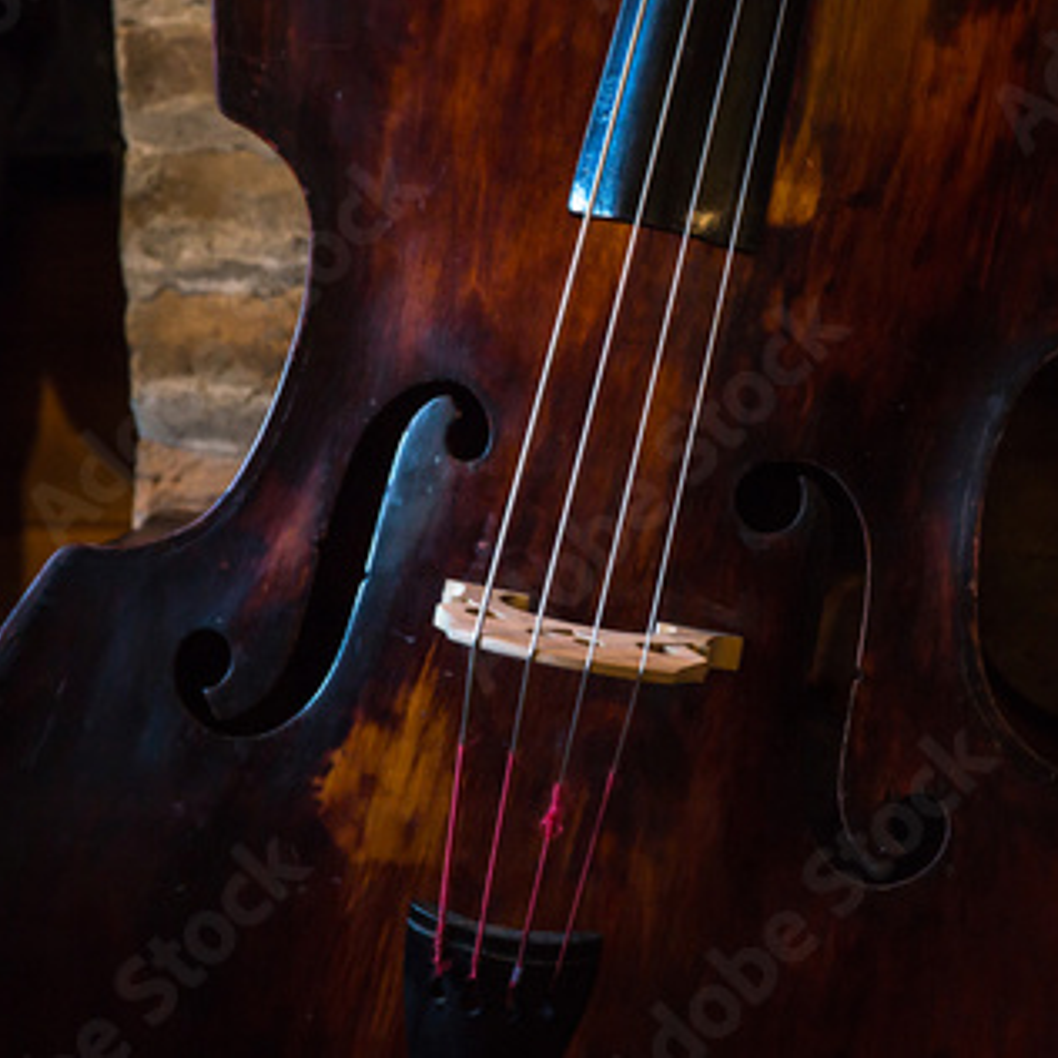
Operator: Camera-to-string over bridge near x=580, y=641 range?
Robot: roughly 90.5 centimeters
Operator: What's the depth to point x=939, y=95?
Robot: roughly 98.0 centimeters
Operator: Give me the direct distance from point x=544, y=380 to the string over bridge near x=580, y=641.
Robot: roughly 14.5 centimeters
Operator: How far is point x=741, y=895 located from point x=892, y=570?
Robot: roughly 18.7 centimeters
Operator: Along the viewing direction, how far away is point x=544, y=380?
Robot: roughly 95.0 centimeters
